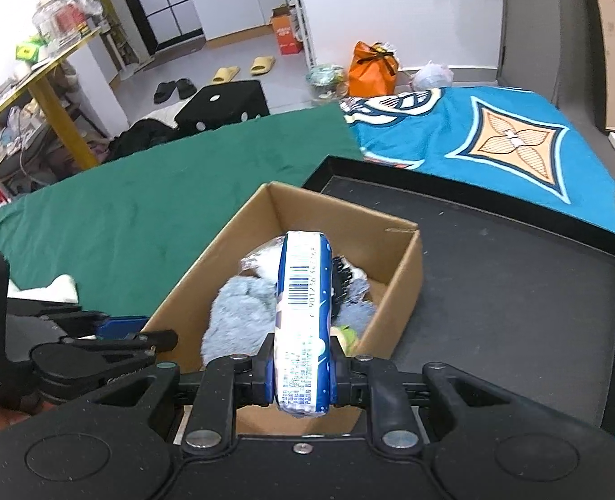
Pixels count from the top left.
Point (133, 139) has a depth from the camera of 44.7 in.
The depth of point (423, 58) is 50.8 in.
When point (319, 34) and point (551, 63) are compared by camera distance, the farther is point (319, 34).
Between point (381, 88) and point (103, 242), the one closer to the camera is point (103, 242).
In the real scene, point (519, 143) and point (423, 58) are separated by 45.1 in, point to point.
